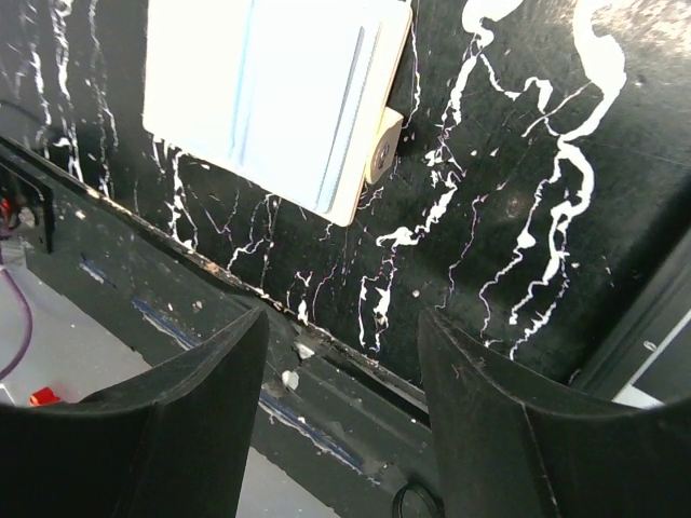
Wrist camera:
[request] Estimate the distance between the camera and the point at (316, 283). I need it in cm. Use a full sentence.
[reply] Along the camera's viewing axis, the point at (316, 283) is 24.7 cm out.
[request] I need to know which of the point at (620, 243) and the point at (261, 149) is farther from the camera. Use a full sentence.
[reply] Between the point at (261, 149) and the point at (620, 243), the one that lies farther from the camera is the point at (261, 149).
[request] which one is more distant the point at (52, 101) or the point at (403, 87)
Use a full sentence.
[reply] Of the two, the point at (52, 101) and the point at (403, 87), the farther is the point at (52, 101).
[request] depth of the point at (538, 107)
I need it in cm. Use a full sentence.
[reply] From the lens, the point at (538, 107) is about 16.2 cm away.
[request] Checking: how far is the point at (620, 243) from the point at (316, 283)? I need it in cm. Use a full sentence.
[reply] The 3D distance between the point at (620, 243) and the point at (316, 283) comes to 15.0 cm.
